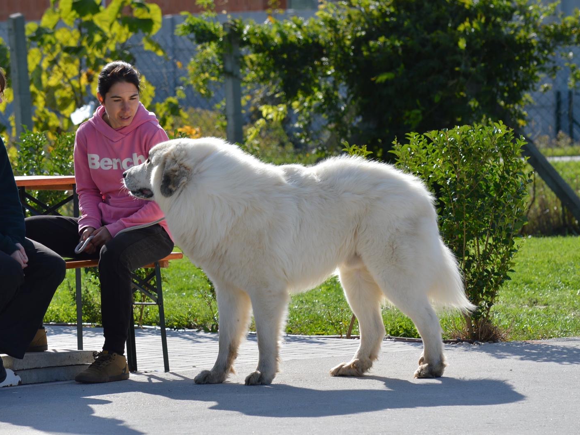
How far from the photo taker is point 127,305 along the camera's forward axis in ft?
33.9

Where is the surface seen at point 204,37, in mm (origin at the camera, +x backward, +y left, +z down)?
(-21298, 1104, -2324)

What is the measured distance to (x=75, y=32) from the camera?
22.8 metres

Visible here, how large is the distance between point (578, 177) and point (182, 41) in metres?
6.64

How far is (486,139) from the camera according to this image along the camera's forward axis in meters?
12.3

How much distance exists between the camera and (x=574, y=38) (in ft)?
70.9

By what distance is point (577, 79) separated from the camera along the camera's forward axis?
2306cm

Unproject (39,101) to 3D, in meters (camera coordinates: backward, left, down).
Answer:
(-22.72, 3.45, -1.60)

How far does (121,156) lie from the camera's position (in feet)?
36.5

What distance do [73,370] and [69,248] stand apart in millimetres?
941

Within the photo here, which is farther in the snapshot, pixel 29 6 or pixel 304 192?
pixel 29 6

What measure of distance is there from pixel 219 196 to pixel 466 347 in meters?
3.07

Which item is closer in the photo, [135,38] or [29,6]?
[135,38]

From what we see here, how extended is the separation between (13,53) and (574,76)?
7856 mm

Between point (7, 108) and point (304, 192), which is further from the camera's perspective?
point (7, 108)

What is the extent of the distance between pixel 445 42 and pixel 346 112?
88.4 inches

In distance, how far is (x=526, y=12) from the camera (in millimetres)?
21231

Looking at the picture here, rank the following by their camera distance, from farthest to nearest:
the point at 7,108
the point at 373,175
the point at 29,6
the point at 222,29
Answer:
the point at 29,6
the point at 7,108
the point at 222,29
the point at 373,175

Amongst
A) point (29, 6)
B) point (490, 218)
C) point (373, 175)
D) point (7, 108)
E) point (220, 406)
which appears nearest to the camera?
point (220, 406)

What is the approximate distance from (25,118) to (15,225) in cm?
1066

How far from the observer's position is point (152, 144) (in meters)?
11.1

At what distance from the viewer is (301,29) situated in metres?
21.5

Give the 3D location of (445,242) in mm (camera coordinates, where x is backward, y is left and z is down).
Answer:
(-12624, -1193, 191)
